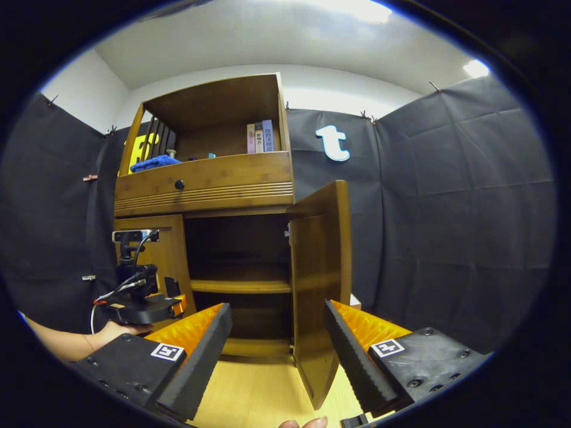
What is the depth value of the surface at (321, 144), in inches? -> 42.1in
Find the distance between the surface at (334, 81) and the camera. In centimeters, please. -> 121.9cm
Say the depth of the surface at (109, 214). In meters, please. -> 0.757m
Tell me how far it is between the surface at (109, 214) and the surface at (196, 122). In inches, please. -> 30.9in
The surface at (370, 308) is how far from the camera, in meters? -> 1.042m
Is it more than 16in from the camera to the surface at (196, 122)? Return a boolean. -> true
